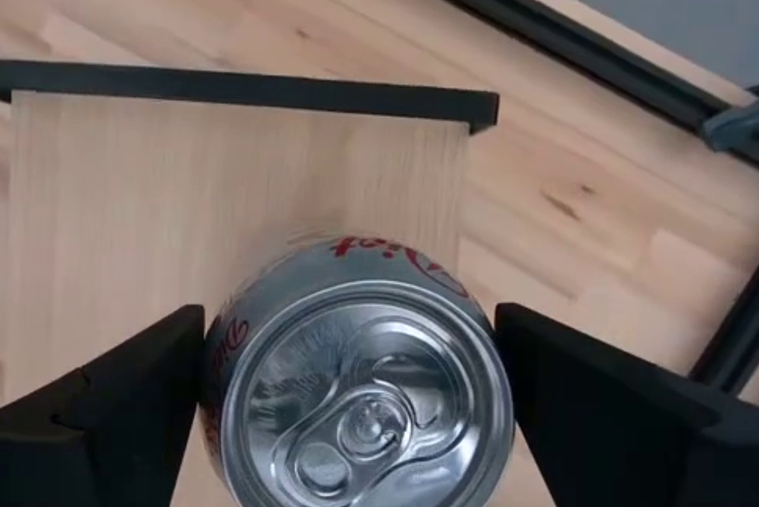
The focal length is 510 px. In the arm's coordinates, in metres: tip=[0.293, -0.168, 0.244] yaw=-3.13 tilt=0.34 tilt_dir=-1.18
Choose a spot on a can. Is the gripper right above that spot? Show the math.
Can: at (359, 415)
Going straight down, the gripper lands at: (356, 322)
Error right in the image ~ 0.001 m
Error up in the image ~ -0.012 m
Image right, in the arm's axes = (cos(yaw), sin(yaw)) = (cos(-3.13), sin(-3.13)) = (-1.000, -0.012)
Image up, in the arm's axes = (-sin(yaw), cos(yaw)) = (0.012, -1.000)
Move = error right * image right + error up * image up = 0.001 * (-1.000, -0.012) + (-0.012) * (0.012, -1.000) = (-0.001, 0.012) m
New position = tip + move = (0.293, -0.168) + (-0.001, 0.012) = (0.292, -0.156) m
Length of the move = sqrt((-0.001)**2 + 0.012**2) = 0.012 m
Lined up (within 0.02 m)? 0.012 < 0.02, so yes
